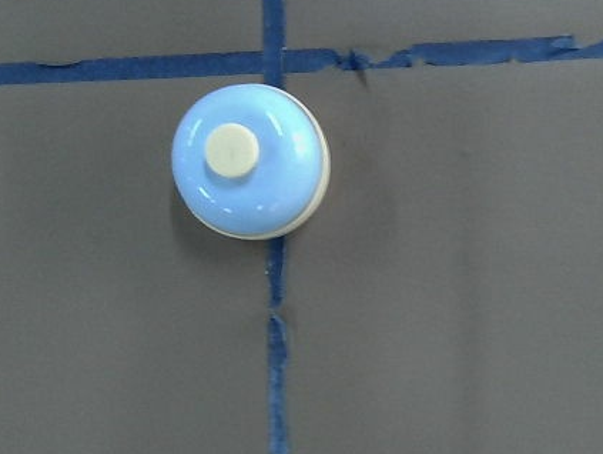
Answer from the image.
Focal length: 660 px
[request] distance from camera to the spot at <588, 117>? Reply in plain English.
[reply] 264mm from the camera.
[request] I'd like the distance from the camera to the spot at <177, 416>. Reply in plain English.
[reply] It's about 284mm away.
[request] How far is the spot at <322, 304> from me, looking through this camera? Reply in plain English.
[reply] 277mm or so.
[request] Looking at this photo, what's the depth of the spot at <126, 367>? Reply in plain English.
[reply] Roughly 288mm.
